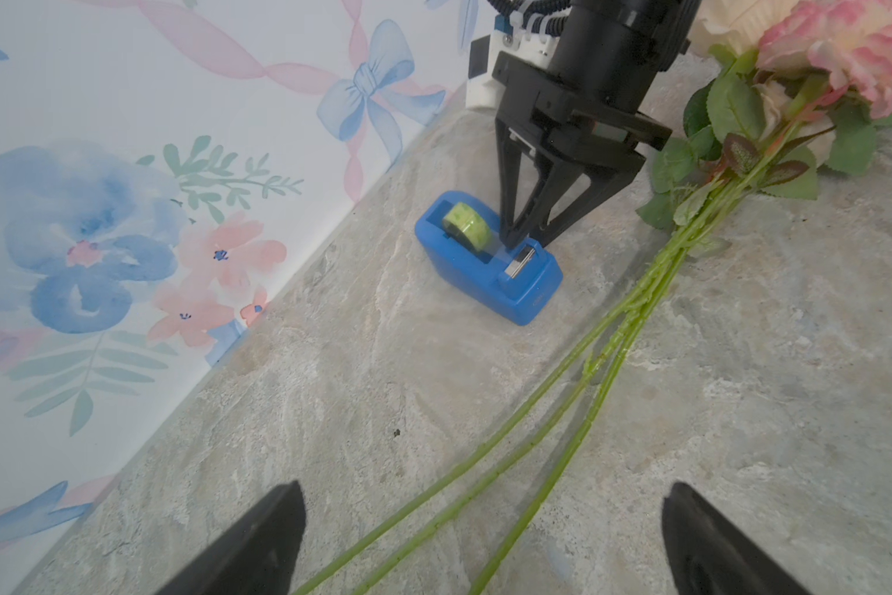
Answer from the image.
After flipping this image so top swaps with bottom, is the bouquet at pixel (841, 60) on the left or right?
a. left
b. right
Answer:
b. right
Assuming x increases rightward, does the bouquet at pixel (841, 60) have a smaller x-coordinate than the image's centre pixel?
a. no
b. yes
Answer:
a. no
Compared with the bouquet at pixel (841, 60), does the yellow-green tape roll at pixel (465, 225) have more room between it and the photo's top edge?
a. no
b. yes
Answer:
b. yes
